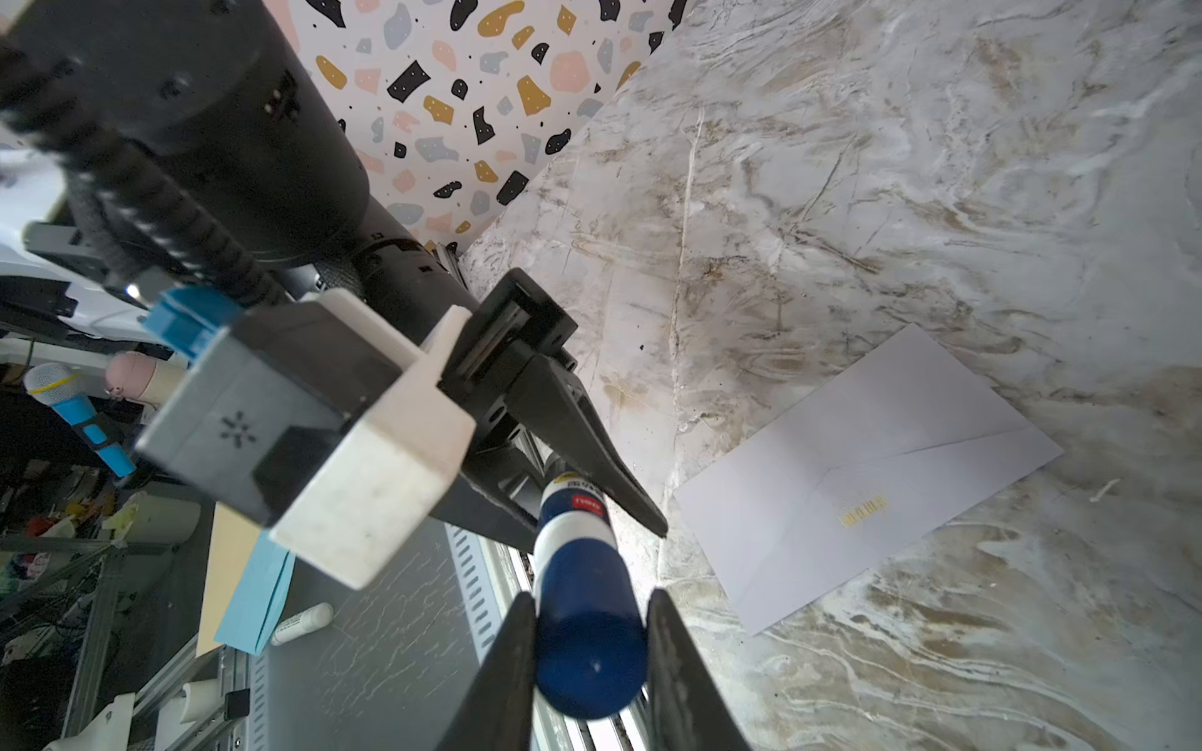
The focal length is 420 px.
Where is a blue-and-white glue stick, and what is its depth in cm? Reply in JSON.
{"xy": [576, 520], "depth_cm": 11.9}
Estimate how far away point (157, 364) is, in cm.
70.1
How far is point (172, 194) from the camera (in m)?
0.078
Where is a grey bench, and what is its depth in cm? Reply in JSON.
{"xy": [378, 638], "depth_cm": 46.8}
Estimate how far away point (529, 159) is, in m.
0.671
